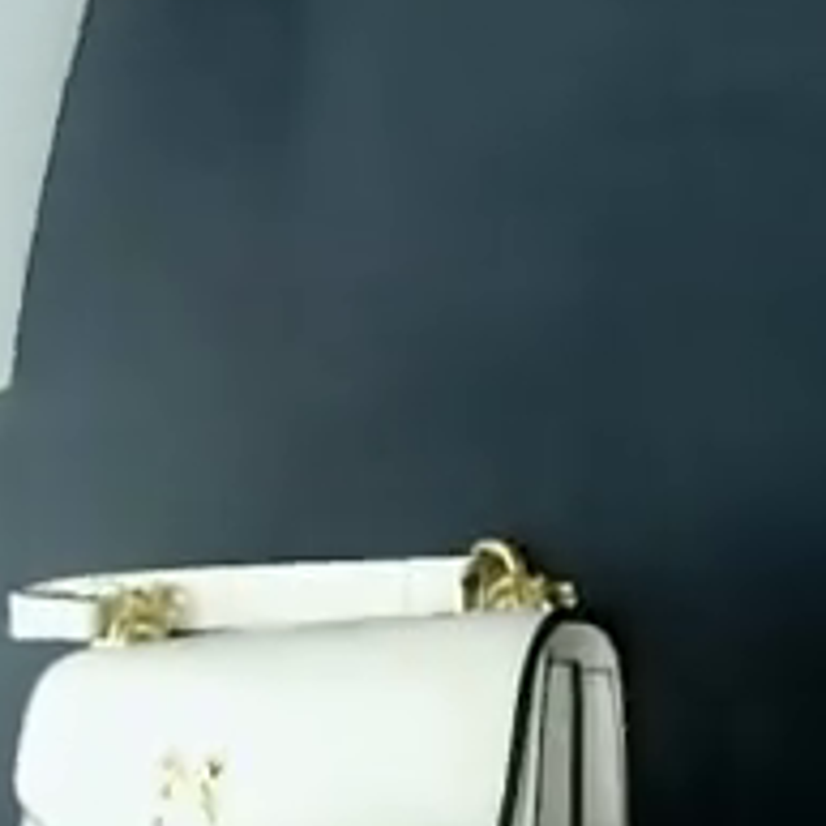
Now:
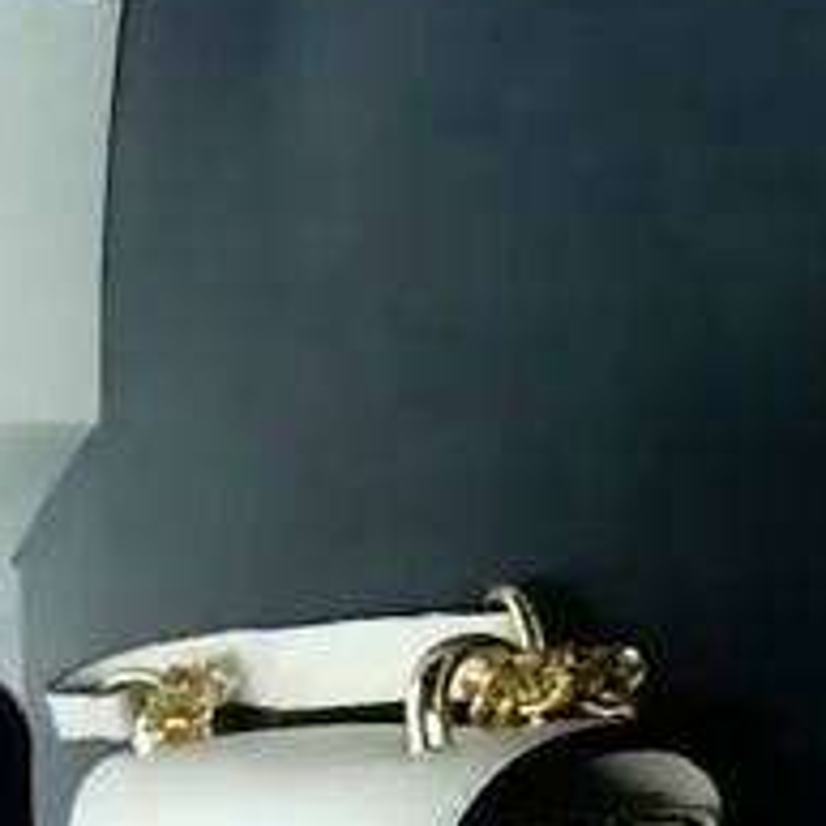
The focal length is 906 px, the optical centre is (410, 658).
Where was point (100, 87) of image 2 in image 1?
[56, 73]
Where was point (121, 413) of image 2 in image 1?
[31, 381]
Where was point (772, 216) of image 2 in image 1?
[686, 356]
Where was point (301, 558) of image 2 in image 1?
[264, 515]
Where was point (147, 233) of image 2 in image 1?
[94, 225]
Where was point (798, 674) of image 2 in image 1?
[669, 601]
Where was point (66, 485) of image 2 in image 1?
out of view
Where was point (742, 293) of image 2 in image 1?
[660, 394]
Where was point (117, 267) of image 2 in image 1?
[46, 246]
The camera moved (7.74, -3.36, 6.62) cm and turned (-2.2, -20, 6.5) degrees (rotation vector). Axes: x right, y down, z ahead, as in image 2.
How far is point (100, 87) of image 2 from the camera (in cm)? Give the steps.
Match in image 1: (56, 73)
Lens distortion: too large to triangulate
Estimated depth ~ 42.0 cm
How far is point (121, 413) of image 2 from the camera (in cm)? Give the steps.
Match in image 1: (31, 381)
Lens distortion: too large to triangulate
Estimated depth ~ 38.0 cm
